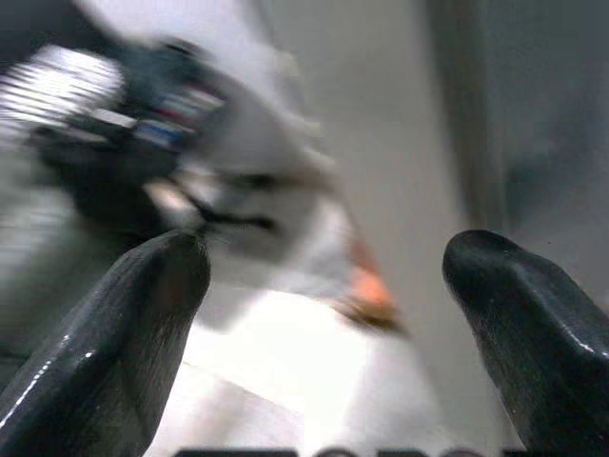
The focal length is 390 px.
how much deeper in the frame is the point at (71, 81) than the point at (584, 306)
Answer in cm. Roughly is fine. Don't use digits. Ninety centimetres
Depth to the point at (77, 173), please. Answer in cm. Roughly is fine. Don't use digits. Ninety-four centimetres
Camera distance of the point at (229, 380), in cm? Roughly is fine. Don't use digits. Ninety-seven centimetres
